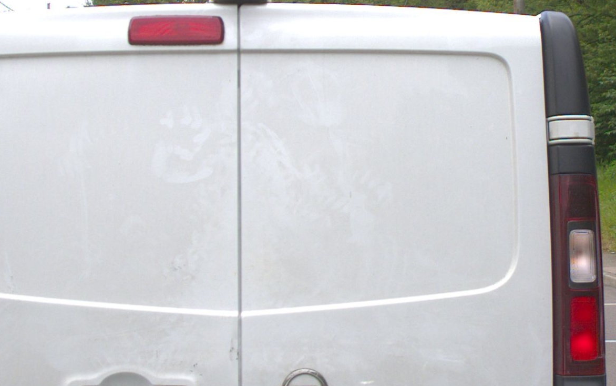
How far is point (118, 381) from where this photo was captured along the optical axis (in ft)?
13.9

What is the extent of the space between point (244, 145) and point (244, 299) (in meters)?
0.37

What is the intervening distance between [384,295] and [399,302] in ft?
0.13

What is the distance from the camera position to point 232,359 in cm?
428

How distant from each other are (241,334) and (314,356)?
180mm

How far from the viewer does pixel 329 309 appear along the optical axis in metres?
4.29

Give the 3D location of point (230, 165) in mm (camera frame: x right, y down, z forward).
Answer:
(-187, -65, 4330)

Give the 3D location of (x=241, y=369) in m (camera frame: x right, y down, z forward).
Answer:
(-0.16, 0.41, 4.24)

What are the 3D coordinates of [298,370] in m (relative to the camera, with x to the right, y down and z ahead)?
(-0.02, 0.42, 4.26)

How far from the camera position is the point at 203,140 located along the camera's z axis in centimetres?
430

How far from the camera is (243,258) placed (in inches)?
168

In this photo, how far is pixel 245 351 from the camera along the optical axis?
14.0 ft

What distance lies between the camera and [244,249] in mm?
4318

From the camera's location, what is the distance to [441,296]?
4292mm

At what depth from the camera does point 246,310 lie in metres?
4.31
